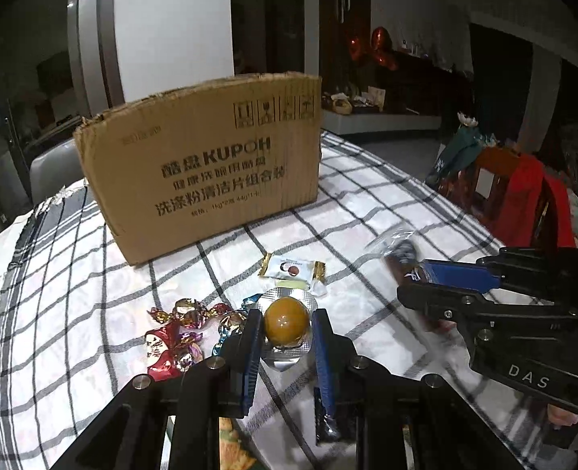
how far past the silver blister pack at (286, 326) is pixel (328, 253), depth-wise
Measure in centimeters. 12.9 cm
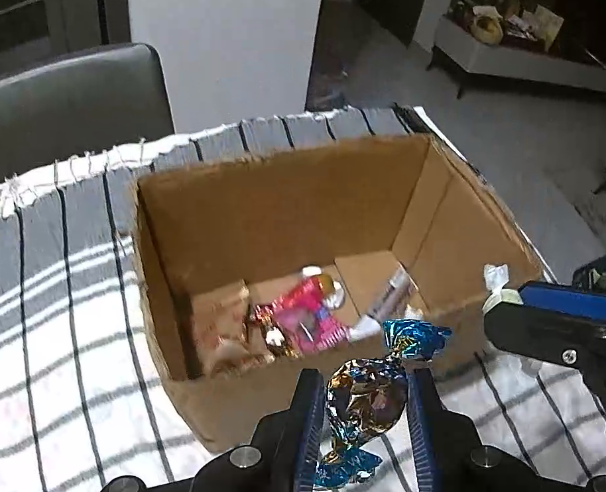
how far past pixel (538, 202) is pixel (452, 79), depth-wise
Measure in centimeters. 66.4 cm
